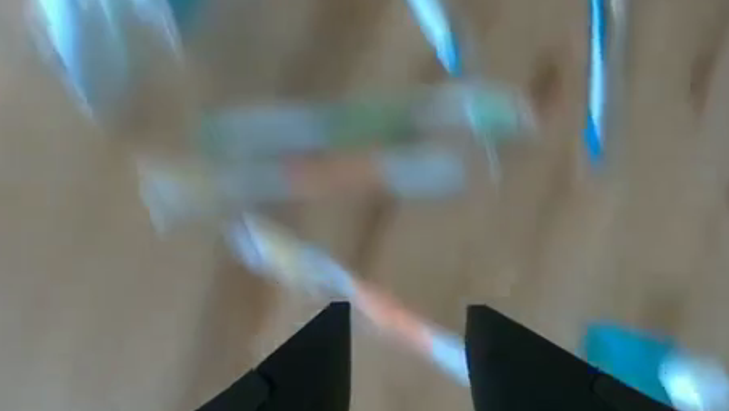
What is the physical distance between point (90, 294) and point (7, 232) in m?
0.051

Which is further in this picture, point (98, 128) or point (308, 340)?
point (98, 128)

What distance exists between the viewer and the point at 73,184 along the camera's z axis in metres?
0.271

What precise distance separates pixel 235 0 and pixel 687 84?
1.009 ft

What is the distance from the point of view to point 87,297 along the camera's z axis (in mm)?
267

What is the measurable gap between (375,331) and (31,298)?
0.183m

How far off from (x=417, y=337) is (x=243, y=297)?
0.104 metres

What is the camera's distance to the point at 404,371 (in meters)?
0.303

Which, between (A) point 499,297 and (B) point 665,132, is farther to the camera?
(B) point 665,132

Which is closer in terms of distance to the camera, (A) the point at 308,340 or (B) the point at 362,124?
(A) the point at 308,340

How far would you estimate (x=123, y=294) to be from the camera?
27.1cm

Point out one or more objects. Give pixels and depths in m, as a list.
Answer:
- wooden table (34, 319): 0.260 m
- slim pastel wrapped toothbrushes (356, 126): 0.308 m

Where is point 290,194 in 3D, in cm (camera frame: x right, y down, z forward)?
(-4.2, -0.6, 29.3)

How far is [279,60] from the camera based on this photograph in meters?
0.303

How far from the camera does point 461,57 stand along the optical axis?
33.0 centimetres

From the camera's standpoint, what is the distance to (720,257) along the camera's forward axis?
36.5cm

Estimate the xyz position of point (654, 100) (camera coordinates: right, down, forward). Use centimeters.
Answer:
(19.8, -7.1, 36.2)

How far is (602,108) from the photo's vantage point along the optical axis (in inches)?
13.81
